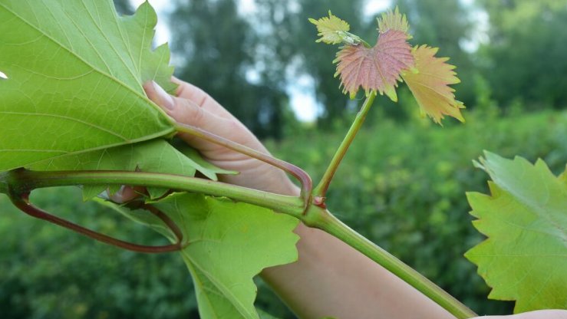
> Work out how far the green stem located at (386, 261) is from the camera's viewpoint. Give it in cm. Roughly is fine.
45 centimeters
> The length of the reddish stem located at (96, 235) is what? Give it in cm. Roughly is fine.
9 centimeters
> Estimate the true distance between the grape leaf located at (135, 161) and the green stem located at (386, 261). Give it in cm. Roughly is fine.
14 centimeters
